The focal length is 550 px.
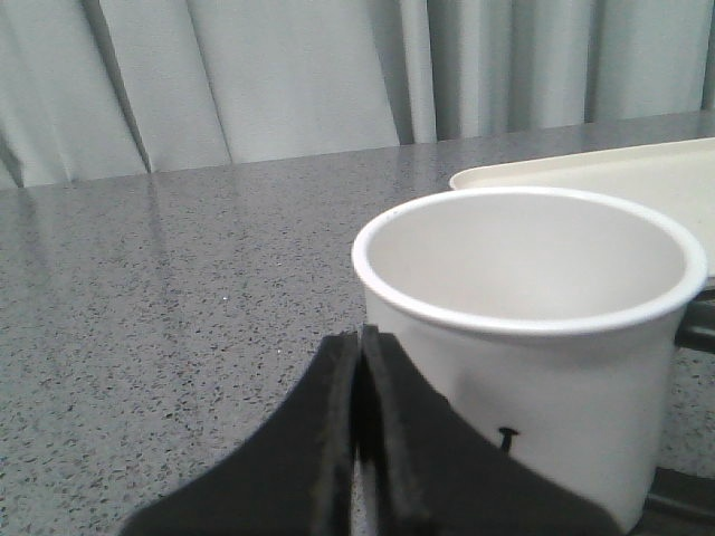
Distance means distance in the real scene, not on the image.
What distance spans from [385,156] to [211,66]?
0.199 m

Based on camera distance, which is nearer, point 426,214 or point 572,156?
point 426,214

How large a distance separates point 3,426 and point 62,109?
409 millimetres

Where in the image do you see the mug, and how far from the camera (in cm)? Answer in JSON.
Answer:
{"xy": [531, 347], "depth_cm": 11.7}

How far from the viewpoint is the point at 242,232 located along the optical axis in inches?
16.38

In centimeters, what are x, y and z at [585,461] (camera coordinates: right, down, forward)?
(5.5, 5.3, 13.3)

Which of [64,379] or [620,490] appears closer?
[620,490]

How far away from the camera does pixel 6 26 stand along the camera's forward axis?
514 millimetres

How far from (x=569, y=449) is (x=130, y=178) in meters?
0.557

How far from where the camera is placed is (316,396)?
0.089 meters

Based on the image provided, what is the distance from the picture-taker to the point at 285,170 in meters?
0.559

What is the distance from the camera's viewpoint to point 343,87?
1.907 ft

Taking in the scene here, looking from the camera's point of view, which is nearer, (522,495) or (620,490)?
(522,495)

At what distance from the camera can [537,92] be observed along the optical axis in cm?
61.9

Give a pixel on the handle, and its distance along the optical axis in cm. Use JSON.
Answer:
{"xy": [694, 324], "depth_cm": 13.0}

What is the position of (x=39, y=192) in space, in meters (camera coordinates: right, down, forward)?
(-0.327, -0.052, 0.567)

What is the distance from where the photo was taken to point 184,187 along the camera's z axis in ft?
1.766

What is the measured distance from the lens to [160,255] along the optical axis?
39.1 centimetres
